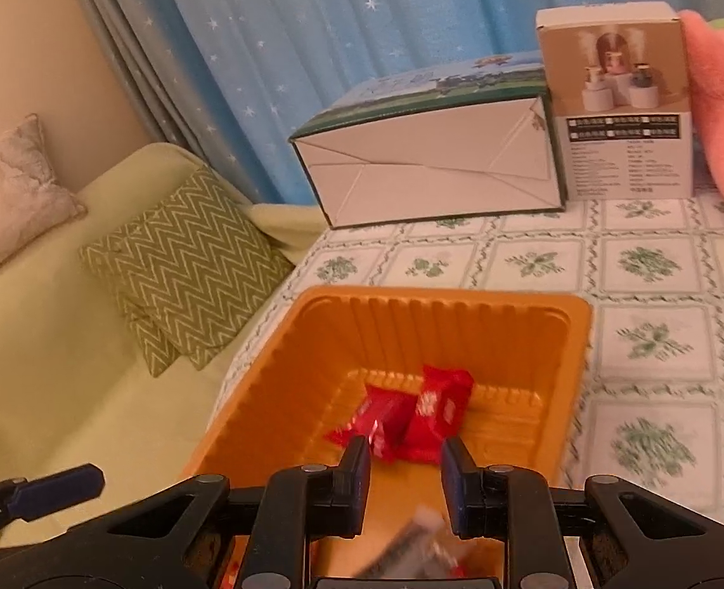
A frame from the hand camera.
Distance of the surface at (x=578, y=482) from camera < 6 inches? no
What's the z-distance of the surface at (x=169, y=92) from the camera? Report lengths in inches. 47.1 inches
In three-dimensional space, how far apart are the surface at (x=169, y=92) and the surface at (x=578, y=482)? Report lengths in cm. 136.2 centimeters
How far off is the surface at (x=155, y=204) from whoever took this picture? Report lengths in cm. 112.3 centimeters
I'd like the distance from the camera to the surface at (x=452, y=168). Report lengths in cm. 45.5 centimeters
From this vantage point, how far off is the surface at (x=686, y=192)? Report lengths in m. 0.377 meters
